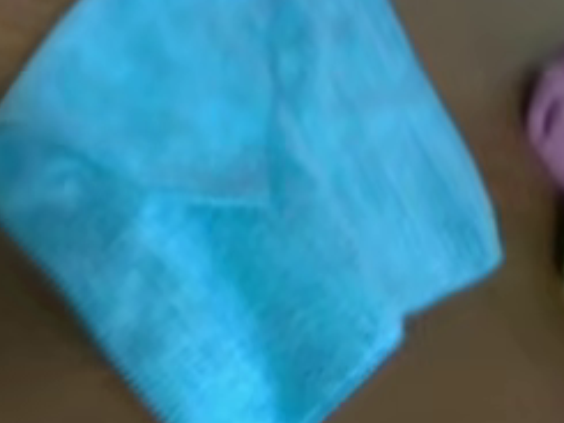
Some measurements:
From where the camera is, is the spot at (357, 132) the more distant one compared to the spot at (90, 311)?
[1] No [2] Yes
2
Is the distance from the camera to the spot at (473, 260) greater than the distance to the spot at (328, 401)?
[1] No [2] Yes
2
How far are the spot at (341, 352) and the spot at (328, 401) from each other?
[1] 0.020m [2] 0.038m
1
What's the camera depth reading for the spot at (203, 122)?
[1] 0.527m [2] 0.306m
2
Tell me how far into the scene the spot at (341, 352) sits, measured from the camera.
[1] 0.298m [2] 0.152m [3] 0.077m [4] 0.039m
1
Can you measure the spot at (473, 260) to the spot at (109, 171)?
[1] 0.088m [2] 0.141m [3] 0.226m
3
